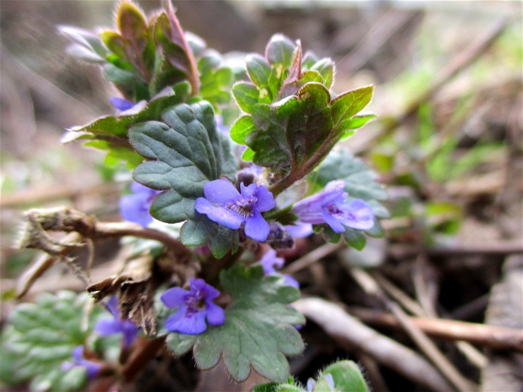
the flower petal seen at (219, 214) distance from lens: 8 cm
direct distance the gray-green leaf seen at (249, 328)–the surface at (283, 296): 1 cm
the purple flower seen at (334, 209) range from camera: 10 cm
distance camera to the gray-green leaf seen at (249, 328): 9 cm
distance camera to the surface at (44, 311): 13 cm
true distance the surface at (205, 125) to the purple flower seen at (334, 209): 3 cm
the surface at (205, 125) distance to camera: 9 cm
